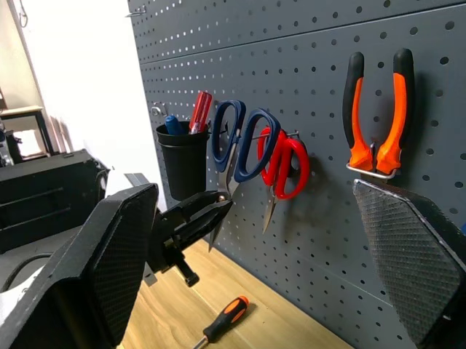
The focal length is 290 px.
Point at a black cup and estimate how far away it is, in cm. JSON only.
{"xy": [183, 150], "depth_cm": 43.0}
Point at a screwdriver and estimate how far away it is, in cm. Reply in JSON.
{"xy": [235, 309], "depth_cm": 44.9}
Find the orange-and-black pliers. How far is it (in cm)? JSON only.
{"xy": [361, 161], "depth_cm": 26.5}
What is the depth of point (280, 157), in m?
0.334
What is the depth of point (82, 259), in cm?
6.1
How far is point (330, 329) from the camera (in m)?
0.434
